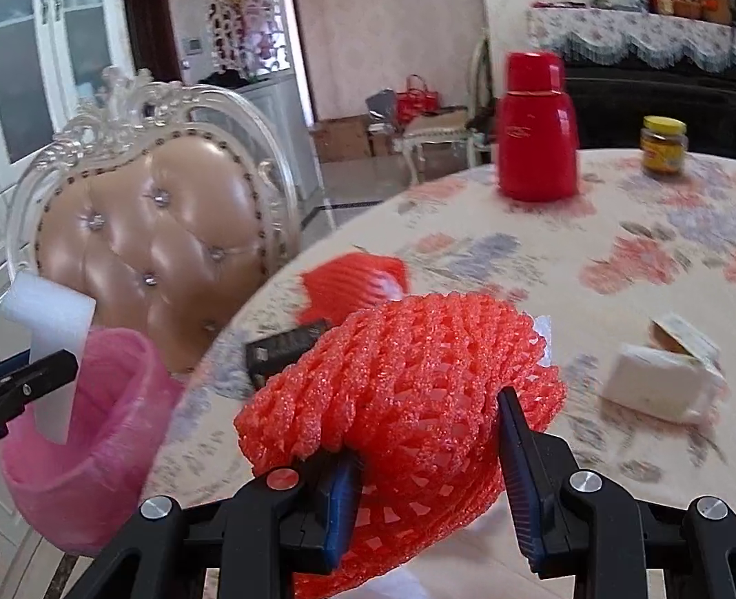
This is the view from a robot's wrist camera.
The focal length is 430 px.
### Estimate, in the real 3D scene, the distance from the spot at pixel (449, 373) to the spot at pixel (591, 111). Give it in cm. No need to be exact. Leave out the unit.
234

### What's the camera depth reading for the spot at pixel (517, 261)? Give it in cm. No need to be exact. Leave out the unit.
48

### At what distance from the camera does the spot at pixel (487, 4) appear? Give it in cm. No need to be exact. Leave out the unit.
209

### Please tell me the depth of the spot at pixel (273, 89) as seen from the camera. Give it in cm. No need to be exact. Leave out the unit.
280

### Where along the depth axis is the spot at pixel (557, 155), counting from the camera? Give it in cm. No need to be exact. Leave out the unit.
57

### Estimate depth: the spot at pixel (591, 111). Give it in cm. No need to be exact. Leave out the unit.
187

